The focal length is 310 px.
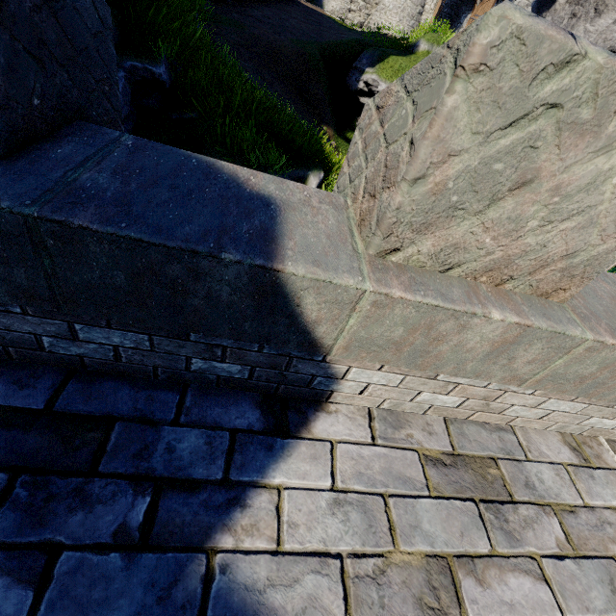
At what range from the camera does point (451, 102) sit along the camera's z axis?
1144 millimetres

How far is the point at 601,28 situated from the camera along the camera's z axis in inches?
1024

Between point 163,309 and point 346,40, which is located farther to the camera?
point 346,40

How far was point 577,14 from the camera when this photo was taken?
27.3 m

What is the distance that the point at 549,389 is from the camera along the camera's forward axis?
2.08 m

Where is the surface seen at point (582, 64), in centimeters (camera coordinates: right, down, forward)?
(95, -84, 106)

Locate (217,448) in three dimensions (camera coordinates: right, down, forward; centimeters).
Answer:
(-51, 79, 173)

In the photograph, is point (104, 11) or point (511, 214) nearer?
point (511, 214)

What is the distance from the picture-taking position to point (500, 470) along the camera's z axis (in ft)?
7.22

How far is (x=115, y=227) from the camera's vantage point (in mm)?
1191

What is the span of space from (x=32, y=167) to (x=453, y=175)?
1.79m

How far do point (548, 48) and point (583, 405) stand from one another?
2.37 meters

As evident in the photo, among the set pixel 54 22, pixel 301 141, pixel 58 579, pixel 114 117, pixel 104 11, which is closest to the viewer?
pixel 58 579

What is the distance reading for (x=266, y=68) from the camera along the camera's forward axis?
13.2 metres

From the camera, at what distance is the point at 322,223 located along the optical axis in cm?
170

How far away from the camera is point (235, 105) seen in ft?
22.8

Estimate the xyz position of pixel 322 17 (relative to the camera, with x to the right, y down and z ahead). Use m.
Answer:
(1.03, -19.95, 21.17)

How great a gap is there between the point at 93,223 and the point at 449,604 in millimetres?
2424

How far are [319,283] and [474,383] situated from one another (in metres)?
1.37

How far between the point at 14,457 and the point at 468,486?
2560 mm

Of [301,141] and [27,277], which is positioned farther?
[301,141]

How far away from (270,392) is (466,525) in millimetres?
1413

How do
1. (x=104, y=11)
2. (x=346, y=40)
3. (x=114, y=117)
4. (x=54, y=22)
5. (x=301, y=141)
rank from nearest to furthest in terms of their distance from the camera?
(x=54, y=22) → (x=104, y=11) → (x=114, y=117) → (x=301, y=141) → (x=346, y=40)
